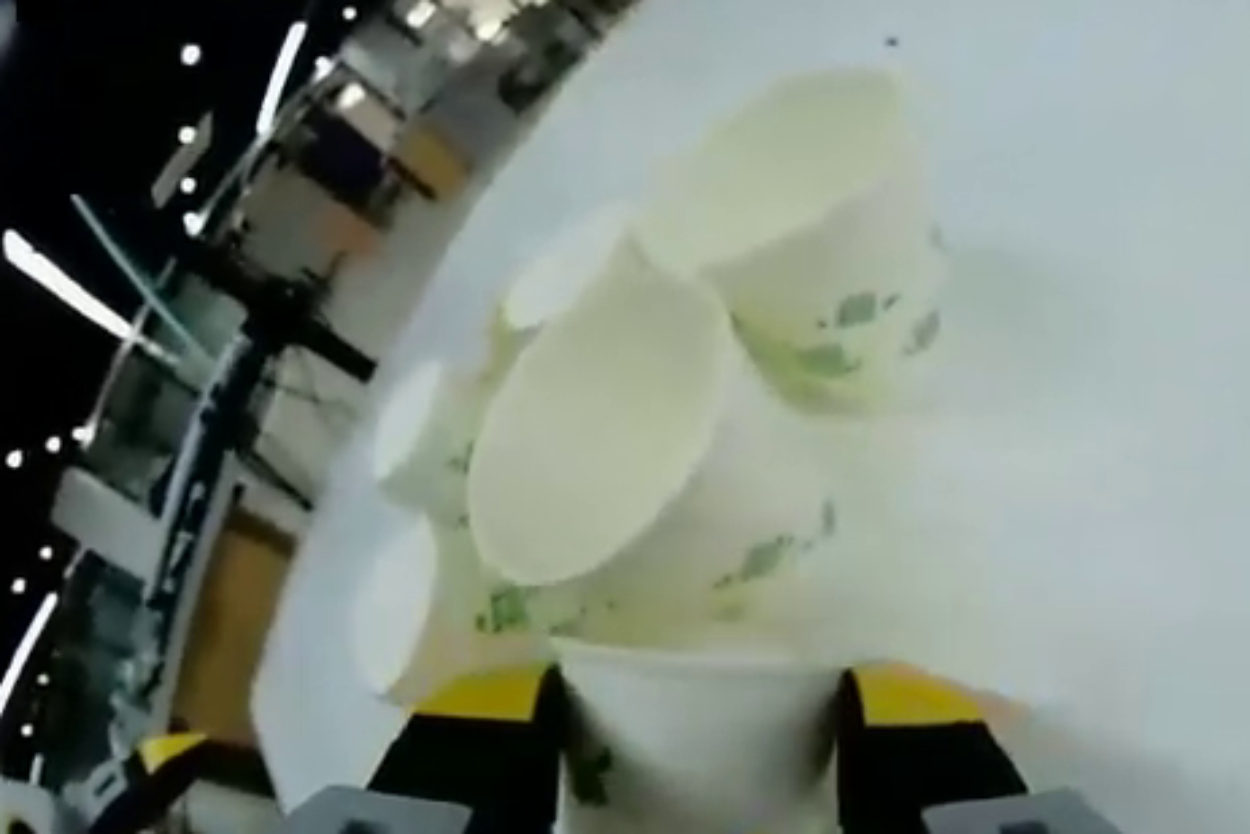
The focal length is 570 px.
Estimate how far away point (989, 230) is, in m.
0.174
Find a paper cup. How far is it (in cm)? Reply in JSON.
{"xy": [643, 470], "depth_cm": 10.3}
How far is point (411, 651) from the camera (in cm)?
11.4
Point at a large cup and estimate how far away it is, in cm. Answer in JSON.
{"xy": [697, 786], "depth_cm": 8.3}
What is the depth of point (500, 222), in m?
0.503
